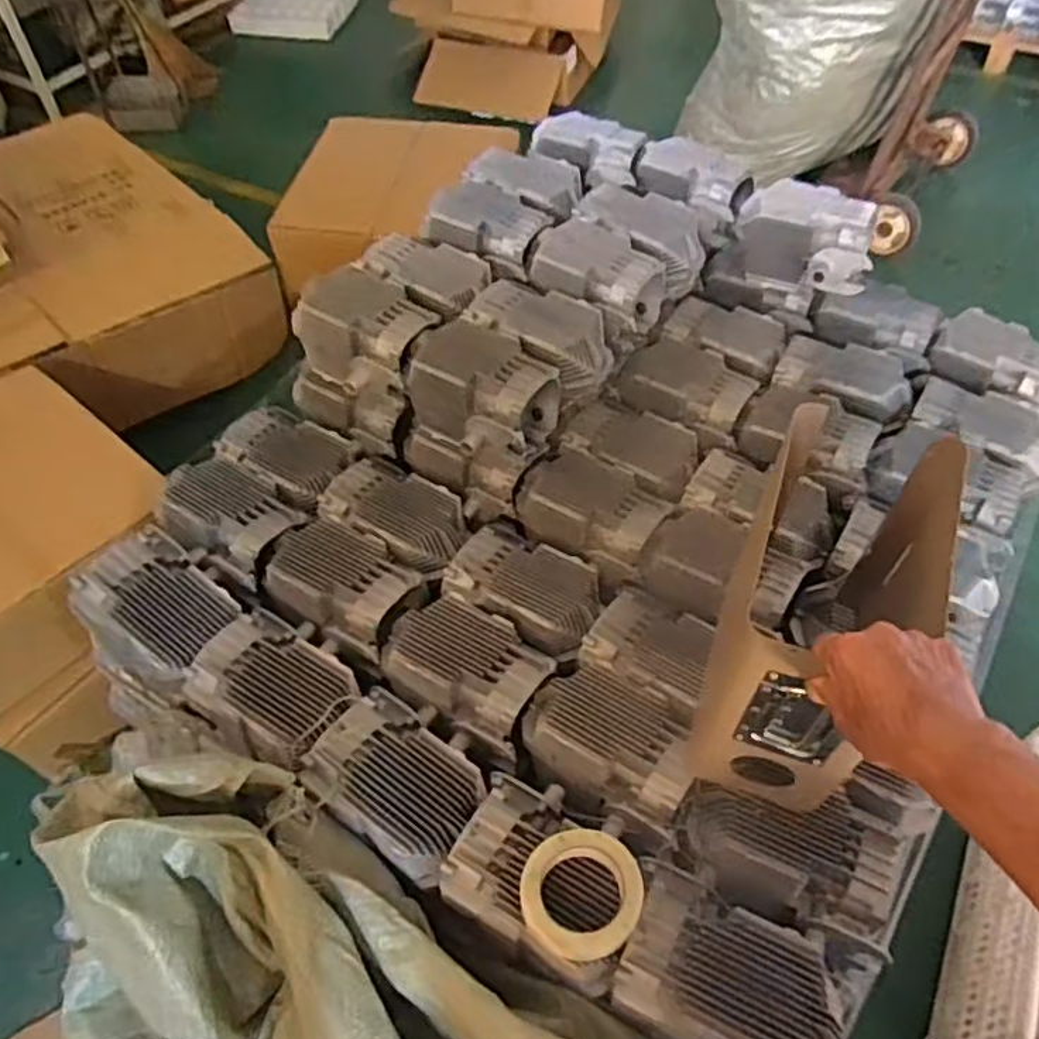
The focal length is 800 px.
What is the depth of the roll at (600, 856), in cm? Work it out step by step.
Opposite edges: (581, 827), (581, 964)
Actual size ≈ 13.0 cm
Size in pixels = 964 - 827 = 137 px
Distance = focal length * actual size / size in pixels = 800 * 13.0 / 137 = 75.9 cm
